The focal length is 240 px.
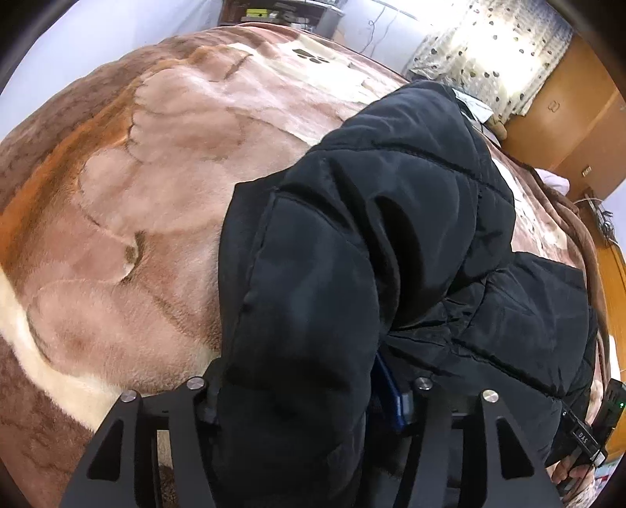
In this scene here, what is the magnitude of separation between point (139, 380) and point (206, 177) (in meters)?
0.189

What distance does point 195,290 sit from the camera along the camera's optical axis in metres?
0.171

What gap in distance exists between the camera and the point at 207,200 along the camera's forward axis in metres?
0.200

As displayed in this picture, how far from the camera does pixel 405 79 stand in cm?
76.8

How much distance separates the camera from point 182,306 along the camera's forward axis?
0.162m

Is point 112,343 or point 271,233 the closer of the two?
point 271,233

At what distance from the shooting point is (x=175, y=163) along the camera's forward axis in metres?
0.201

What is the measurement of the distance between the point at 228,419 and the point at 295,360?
0.101 feet

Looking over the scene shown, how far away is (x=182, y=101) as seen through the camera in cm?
21.9

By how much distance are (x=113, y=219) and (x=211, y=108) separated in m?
0.177

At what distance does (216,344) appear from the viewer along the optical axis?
0.158 metres

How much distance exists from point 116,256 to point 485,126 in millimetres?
2015

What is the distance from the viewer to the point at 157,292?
0.512ft

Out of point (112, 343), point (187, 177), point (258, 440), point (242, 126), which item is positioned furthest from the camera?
point (242, 126)

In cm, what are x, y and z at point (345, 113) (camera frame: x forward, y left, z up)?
(35.1, -6.0, 27.5)

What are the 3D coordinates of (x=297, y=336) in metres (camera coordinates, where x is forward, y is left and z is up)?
(0.067, 0.004, -0.018)

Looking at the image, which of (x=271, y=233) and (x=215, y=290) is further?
(x=215, y=290)
